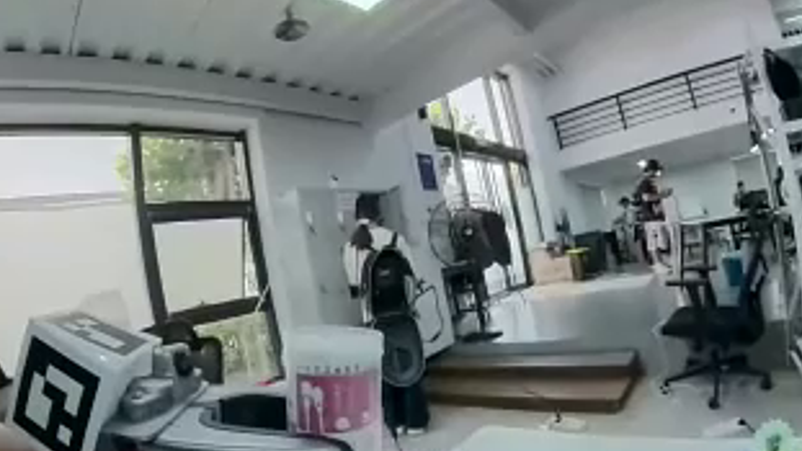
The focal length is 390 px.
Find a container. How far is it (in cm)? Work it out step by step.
Location: (336, 387)
Edge pixels: (290, 391), (380, 391)
Apparent size = 380 − 290 = 90 px
Actual size ≈ 4.7 cm
Distance from the camera = focal length × actual size ÷ apparent size = 390 × 4.7 ÷ 90 = 20.4 cm
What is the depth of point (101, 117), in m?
2.059
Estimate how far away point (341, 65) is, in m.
2.967
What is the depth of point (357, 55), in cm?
286.7
